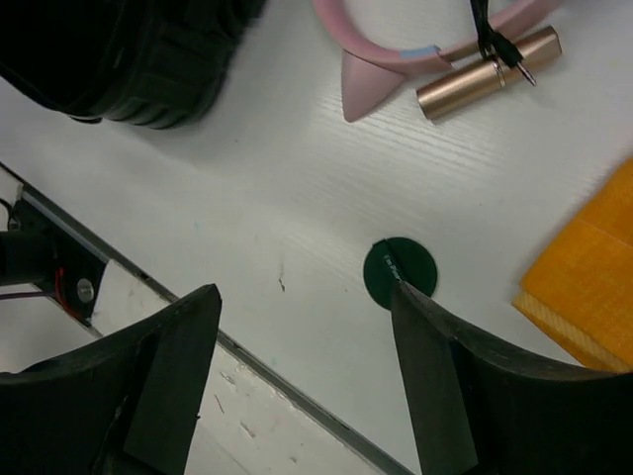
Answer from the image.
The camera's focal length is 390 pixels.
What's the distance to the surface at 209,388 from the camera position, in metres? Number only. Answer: 0.362
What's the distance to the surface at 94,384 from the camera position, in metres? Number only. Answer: 0.067
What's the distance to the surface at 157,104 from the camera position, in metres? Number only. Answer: 0.289
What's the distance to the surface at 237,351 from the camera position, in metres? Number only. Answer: 0.346
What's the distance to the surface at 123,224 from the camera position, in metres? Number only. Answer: 0.415
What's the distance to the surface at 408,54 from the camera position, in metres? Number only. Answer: 0.239
